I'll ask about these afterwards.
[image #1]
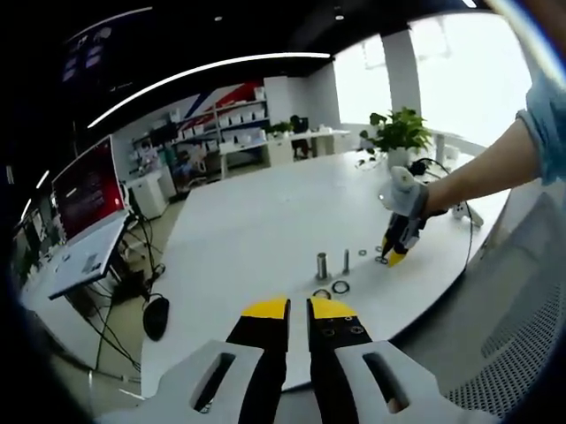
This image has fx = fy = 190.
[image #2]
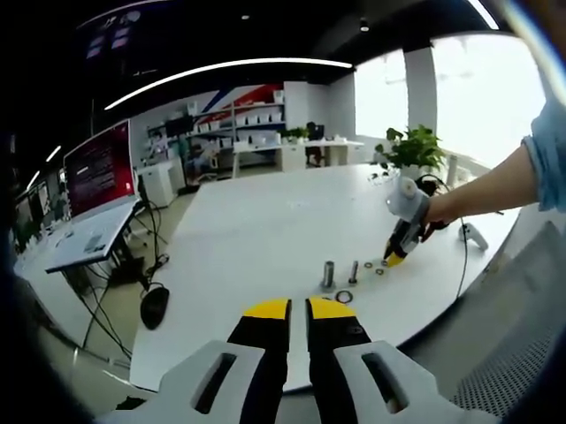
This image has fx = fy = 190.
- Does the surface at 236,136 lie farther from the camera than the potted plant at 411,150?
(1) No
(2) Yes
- 2
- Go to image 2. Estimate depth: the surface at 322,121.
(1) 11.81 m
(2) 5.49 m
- 2
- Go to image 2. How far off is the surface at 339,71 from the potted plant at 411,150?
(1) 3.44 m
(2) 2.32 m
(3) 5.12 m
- 3
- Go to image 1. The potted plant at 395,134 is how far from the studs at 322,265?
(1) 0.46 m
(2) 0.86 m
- 2
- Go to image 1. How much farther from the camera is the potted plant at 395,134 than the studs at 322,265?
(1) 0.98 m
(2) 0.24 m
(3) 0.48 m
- 3
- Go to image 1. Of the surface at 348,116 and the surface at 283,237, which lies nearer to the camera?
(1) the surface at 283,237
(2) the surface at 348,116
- 1
